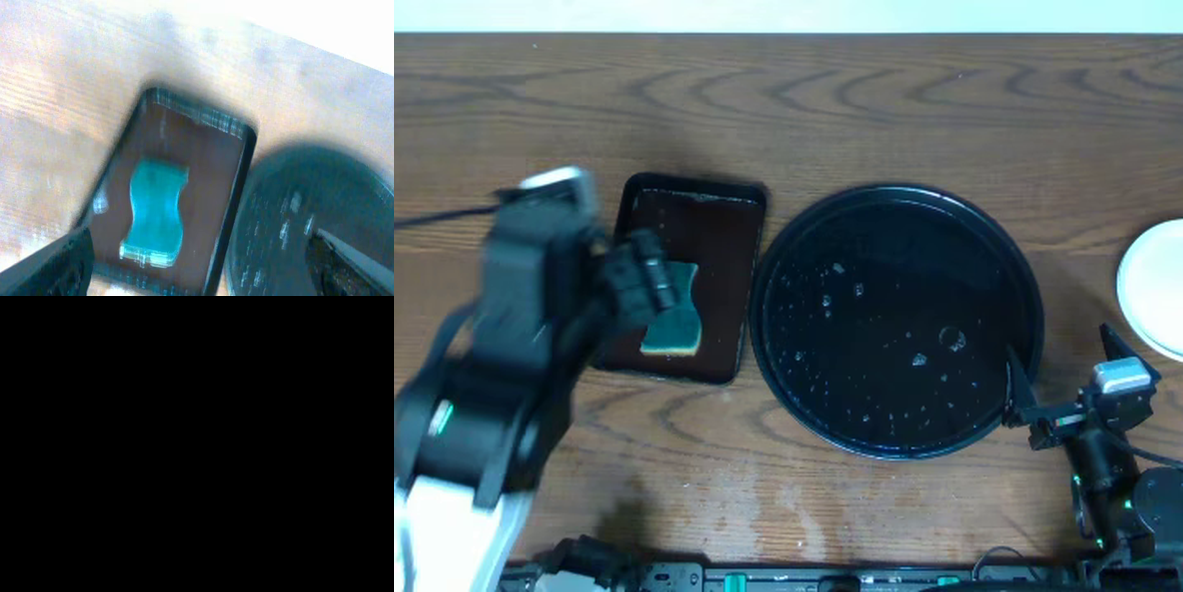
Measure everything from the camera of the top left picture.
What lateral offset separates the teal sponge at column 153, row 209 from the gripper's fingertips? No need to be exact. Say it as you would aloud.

left: six centimetres

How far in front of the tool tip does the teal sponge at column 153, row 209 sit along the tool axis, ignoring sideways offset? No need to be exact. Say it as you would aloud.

twenty centimetres

